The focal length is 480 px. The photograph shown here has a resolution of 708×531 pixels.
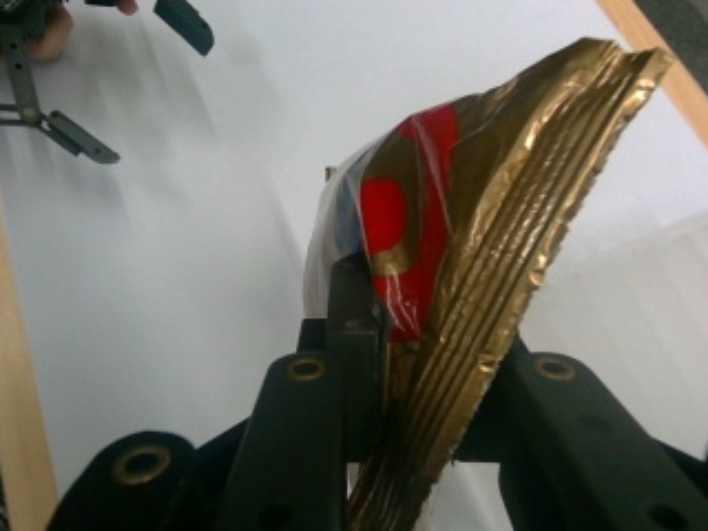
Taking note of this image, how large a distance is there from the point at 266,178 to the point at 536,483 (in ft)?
0.97

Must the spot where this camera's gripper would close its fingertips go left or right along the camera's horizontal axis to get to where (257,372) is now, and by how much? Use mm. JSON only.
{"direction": "left", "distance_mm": 67}

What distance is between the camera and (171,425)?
0.896 ft

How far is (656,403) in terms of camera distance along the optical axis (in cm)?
25.9

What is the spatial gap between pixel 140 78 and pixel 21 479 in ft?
0.88

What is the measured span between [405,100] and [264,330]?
203 mm

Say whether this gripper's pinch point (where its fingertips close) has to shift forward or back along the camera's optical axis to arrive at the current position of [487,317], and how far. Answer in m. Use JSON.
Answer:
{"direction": "back", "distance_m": 0.044}

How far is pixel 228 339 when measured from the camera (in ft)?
0.96

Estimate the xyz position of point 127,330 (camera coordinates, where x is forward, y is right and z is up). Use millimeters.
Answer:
(288, -136, -39)

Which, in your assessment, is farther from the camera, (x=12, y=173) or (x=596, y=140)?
(x=12, y=173)

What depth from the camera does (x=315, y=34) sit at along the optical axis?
37.9 cm

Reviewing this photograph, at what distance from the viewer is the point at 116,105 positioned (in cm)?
33.9

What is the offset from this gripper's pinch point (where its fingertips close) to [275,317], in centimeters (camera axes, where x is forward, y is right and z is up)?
(18.8, -5.8, -2.6)

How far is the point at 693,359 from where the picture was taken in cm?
26.5

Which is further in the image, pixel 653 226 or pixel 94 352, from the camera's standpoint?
pixel 653 226

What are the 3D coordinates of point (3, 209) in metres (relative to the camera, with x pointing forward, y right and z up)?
(0.305, -0.223, 0.036)

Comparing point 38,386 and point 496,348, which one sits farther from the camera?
point 38,386

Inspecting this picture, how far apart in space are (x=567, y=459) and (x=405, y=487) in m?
0.03

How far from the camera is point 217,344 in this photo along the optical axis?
291mm

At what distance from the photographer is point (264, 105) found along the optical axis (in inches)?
13.86

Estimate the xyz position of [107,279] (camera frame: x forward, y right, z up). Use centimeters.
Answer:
(29.7, -15.2, -0.9)

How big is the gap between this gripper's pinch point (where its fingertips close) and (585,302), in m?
0.21

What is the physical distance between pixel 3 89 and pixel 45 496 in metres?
0.26

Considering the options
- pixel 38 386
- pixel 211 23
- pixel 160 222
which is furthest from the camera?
pixel 211 23

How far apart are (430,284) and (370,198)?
0.068ft

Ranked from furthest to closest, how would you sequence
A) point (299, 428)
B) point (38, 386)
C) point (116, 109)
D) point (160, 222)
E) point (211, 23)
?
point (211, 23) > point (116, 109) > point (160, 222) > point (38, 386) > point (299, 428)

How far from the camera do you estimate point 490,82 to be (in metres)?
0.38
